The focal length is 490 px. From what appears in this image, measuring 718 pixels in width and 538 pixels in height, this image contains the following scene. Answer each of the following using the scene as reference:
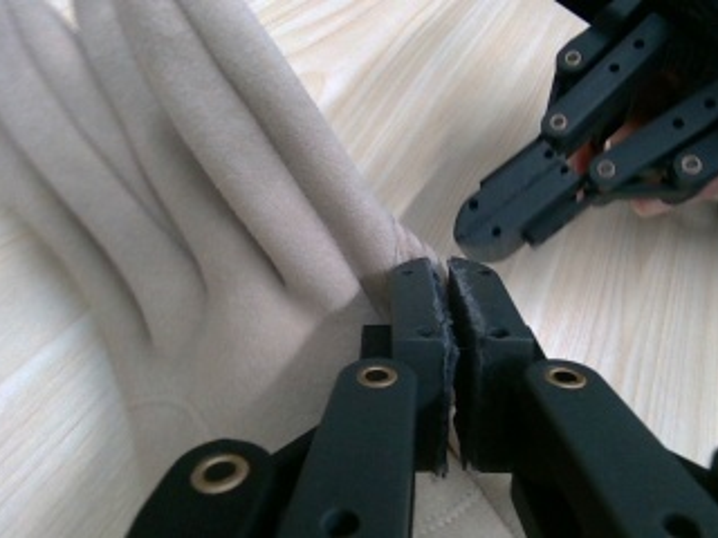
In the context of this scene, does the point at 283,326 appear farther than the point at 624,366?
No

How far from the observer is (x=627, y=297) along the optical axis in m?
0.207

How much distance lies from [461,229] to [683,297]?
5.68 inches

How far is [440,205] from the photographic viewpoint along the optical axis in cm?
20.1

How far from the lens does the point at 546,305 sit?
0.625ft

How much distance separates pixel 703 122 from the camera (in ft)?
0.418

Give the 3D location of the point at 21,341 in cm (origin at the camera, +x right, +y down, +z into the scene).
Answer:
(-8.6, 1.9, 13.1)

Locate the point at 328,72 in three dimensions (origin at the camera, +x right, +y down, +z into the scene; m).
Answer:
(-0.013, -0.089, 0.221)

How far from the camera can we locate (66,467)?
0.395 feet

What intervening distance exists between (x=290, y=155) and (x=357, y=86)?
112mm

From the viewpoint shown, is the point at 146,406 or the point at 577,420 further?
the point at 146,406

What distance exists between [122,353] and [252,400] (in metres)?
0.032

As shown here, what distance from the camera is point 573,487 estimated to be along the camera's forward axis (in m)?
0.053

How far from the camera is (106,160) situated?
0.143m

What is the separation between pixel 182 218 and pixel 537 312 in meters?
0.132

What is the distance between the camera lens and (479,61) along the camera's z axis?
26.7cm

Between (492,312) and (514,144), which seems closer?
(492,312)

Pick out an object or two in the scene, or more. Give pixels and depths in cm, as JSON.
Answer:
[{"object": "top glove", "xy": [144, 211], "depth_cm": 13.6}]
